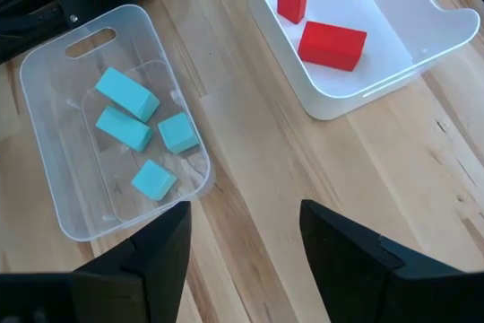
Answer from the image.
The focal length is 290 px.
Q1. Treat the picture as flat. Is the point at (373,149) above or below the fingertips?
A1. The point at (373,149) appears above the fingertips in the picture.

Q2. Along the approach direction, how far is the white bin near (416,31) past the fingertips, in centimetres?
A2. 21.9 cm forward.

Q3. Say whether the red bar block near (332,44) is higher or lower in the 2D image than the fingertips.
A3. In the 2D image, the red bar block near (332,44) appears higher than the fingertips.

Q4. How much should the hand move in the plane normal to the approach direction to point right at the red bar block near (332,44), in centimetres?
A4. Aligning the claw with the red bar block near (332,44) in the gripper's own frame takes 10.1 cm right and 6.5 cm up.

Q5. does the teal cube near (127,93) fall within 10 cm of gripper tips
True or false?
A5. false

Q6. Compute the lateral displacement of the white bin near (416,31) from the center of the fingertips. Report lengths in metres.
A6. Around 0.183 m right.

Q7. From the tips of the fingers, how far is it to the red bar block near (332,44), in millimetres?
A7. The fingertips are 250 mm from the red bar block near (332,44).

